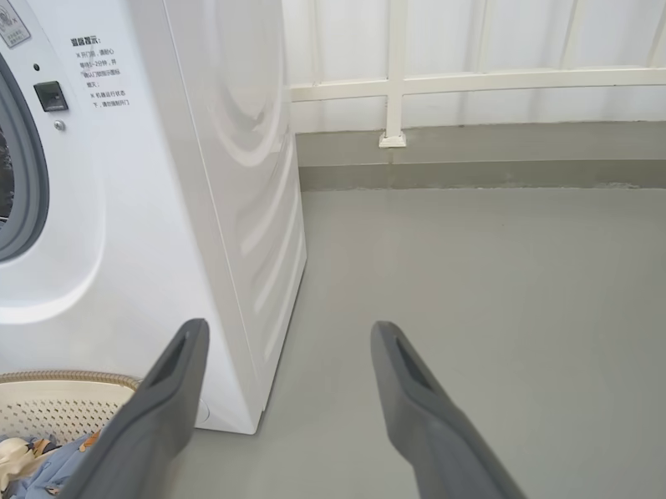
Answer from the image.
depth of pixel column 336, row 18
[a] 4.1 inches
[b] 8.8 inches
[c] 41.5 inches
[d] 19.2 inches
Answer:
c
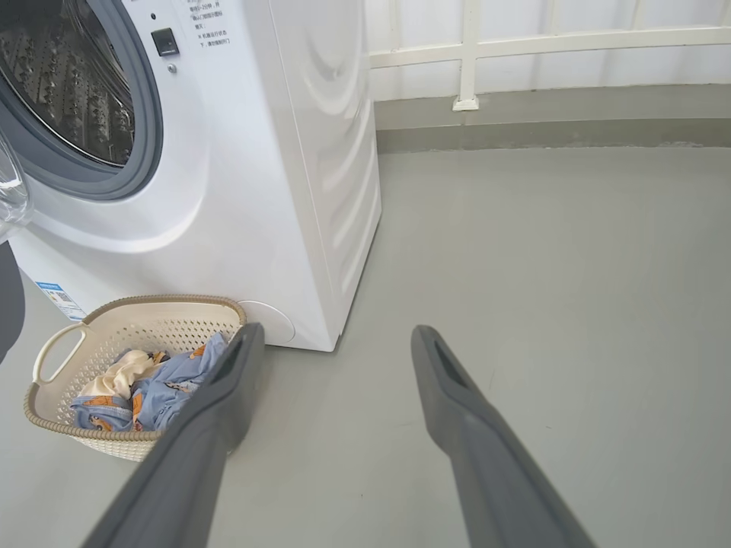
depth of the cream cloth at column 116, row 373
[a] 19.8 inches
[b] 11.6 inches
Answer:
a
